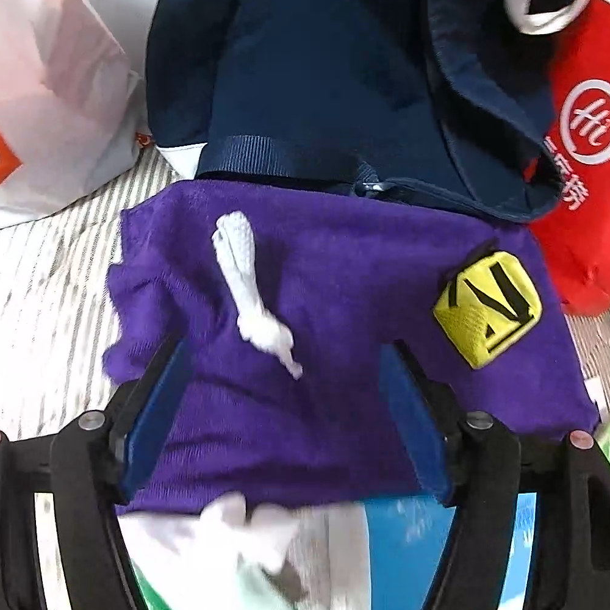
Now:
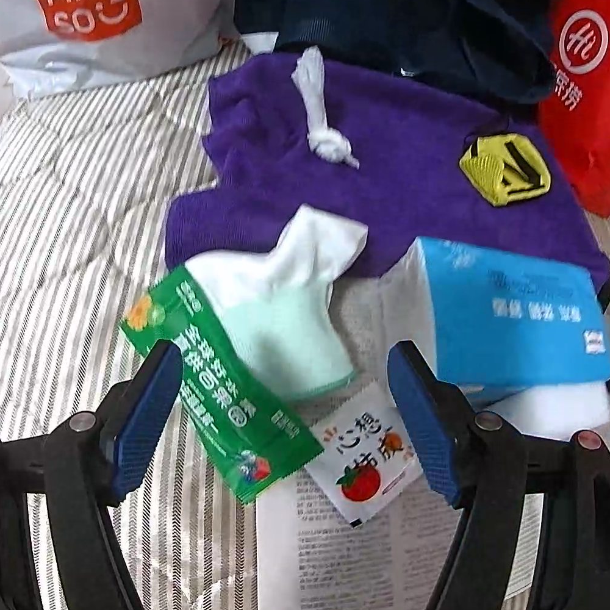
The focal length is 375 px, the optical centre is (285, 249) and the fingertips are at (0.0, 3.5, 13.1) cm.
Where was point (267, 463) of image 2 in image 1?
out of view
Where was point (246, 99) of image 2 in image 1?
[155, 284]
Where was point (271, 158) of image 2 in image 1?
[197, 352]
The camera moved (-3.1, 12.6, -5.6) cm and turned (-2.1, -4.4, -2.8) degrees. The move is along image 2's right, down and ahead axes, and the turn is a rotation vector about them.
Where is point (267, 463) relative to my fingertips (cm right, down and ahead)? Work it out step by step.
In image 1: out of view, so can't triangulate
Estimated depth ~ 15.9 cm
Right of the camera ~ -0.9 cm
Down from the camera ~ 10.3 cm
Offset = (right, down, depth) - fingertips = (-0.9, 10.3, 15.9) - (0.0, 3.5, 13.1) = (-0.9, 6.8, 2.8) cm
Would closing now pinch that exact spot? no
